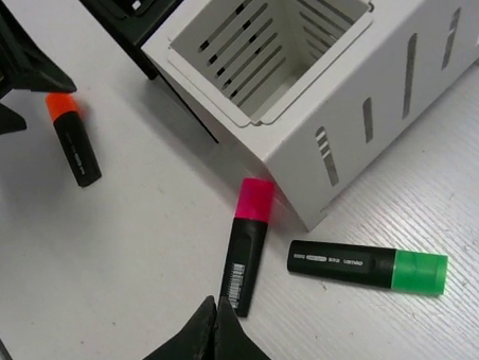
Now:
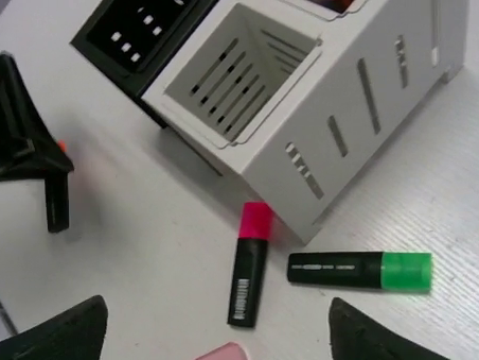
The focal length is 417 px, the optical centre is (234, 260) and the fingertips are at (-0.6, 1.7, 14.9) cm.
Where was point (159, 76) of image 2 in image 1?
[163, 25]
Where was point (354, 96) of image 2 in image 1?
[396, 76]
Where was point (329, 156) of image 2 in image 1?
[354, 142]
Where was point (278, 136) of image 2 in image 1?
[311, 119]
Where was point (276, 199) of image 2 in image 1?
[291, 185]
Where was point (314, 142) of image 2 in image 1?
[344, 127]
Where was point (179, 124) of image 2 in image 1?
[187, 88]
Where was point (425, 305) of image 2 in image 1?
[433, 309]
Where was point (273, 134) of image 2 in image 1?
[307, 116]
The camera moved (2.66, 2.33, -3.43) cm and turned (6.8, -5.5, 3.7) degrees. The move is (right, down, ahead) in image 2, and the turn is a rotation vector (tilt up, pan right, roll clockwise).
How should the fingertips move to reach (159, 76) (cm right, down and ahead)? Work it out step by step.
Match in image 1: (163, 25)
Lens distortion: small
With the camera's turn undone = (163, 25) rotated by (-6.8, 5.5, -3.7) degrees = (194, 92)
Disparity in x = 194 − 159 = 35 px
Pixels from centre = 194 − 234 = -40 px
Depth = (focal length × move right − pixels from centre × move ahead) ÷ disparity = (417 × 2.66 − (-40) × (-3.43)) ÷ 35 = (1109.22 − 137.2) ÷ 35 = 972.02 ÷ 35 = 27.8 cm
Right of the camera = (x − centre x) × depth ÷ focal length = (159 − 234) × 27.8 ÷ 417 = -5.0 cm
Down from the camera = (y − centre y) × depth ÷ focal length = (76 − 260) × 27.8 ÷ 417 = -12.3 cm
From the fingertips = (right, down, depth) − fingertips = (-5.0, -12.3, 27.8) − (-0.6, 1.7, 14.9) = (-4.4, -14.0, 12.9) cm
Between the fingers? no
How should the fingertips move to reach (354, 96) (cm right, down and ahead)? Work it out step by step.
Match in image 1: (396, 76)
Lens distortion: small
With the camera's turn undone = (396, 76) rotated by (-6.8, 5.5, -3.7) degrees = (424, 115)
Disparity in x = 424 − 354 = 70 px
Pixels from centre = 424 − 234 = 190 px
Depth = (focal length × move right − pixels from centre × move ahead) ÷ disparity = (417 × 2.66 − 190 × (-3.43)) ÷ 70 = (1109.22 − (-651.7)) ÷ 70 = 1760.92 ÷ 70 = 25.2 cm
Right of the camera ≈ 7.3 cm
Down from the camera ≈ -10.0 cm
From the fingertips = (right, down, depth) − fingertips = (7.3, -10.0, 25.2) − (-0.6, 1.7, 14.9) = (7.9, -11.7, 10.3) cm
Between the fingers? no
